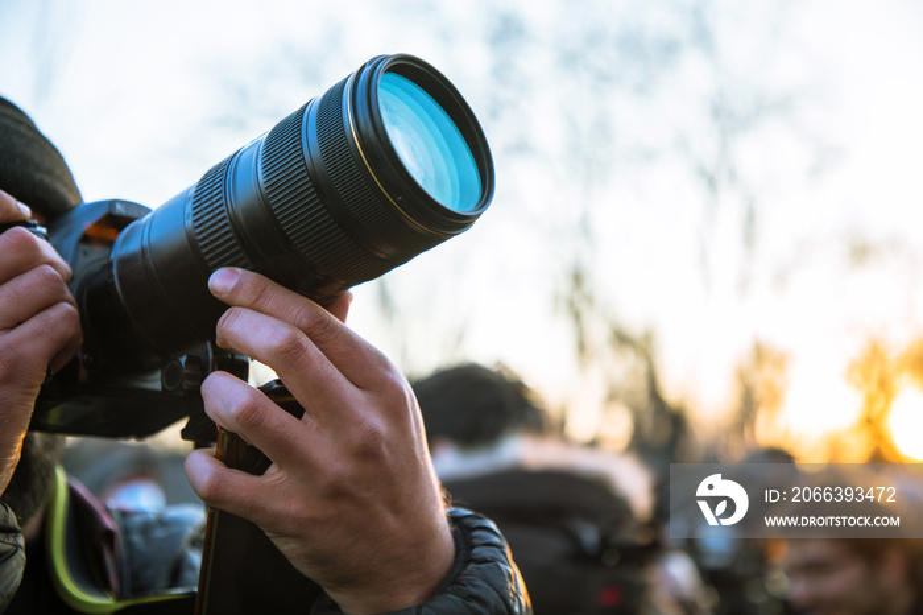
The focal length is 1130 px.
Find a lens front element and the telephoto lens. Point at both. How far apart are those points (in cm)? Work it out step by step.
Lens front element: at (429, 143), depth ≈ 49.8 cm
Telephoto lens: at (297, 210), depth ≈ 47.2 cm
Difference across the image ≈ 6.3 cm
Depth difference = 49.8 - 47.2 = 2.6 cm
Total distance = sqrt(difference across the image^2 + depth difference^2) = sqrt(6.3^2 + 2.6^2) = 6.8 cm
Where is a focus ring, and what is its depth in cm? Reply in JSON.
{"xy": [309, 209], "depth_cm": 47.0}
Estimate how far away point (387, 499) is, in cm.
47.0
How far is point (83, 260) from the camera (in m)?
0.548
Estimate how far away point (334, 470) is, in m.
0.451
